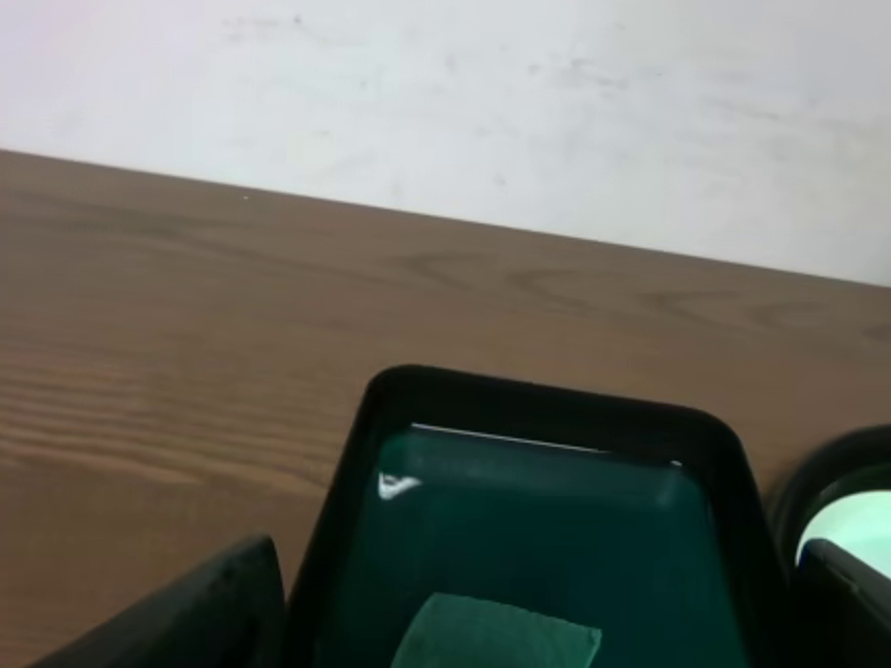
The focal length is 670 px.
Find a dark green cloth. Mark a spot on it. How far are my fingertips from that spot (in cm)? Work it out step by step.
Where the fingertips would meet: at (531, 573), depth: about 9.5 cm
Dark green cloth: at (484, 654), depth: about 22.4 cm
Forward = object depth - fingertip depth = 22.4 - 9.5 = 12.9 cm
Right of the fingertips: about -1.7 cm
Down from the fingertips: about 7.4 cm
Distance = sqrt(forward^2 + right^2 + down^2) = sqrt(12.9^2 + (-1.7)^2 + 7.4^2) = 15.0 cm
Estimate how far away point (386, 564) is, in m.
0.281
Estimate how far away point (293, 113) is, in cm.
55.0
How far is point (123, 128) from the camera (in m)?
0.547
